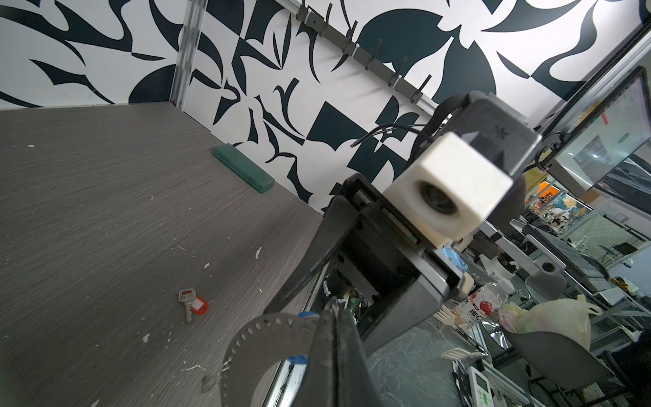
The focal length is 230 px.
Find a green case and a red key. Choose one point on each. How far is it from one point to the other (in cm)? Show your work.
Green case: at (242, 173), depth: about 68.2 cm
Red key: at (197, 305), depth: about 38.5 cm
Difference across the image: about 24.0 cm
Depth difference = 68.2 - 38.5 = 29.7 cm
Distance = sqrt(difference across the image^2 + depth difference^2) = sqrt(24.0^2 + 29.7^2) = 38.2 cm
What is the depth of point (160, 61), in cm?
70.2
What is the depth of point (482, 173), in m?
0.082
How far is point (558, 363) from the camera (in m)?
1.033
